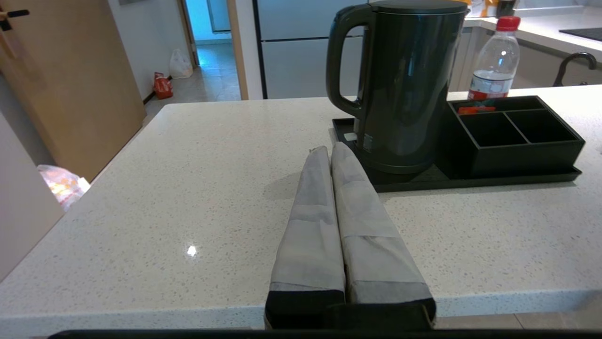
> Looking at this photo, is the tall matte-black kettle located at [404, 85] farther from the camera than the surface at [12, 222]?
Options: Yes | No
No
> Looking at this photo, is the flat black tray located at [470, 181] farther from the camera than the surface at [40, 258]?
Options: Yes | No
Yes
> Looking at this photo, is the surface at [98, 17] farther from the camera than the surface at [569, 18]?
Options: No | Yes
Yes
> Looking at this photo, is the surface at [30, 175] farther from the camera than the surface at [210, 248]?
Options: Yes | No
Yes
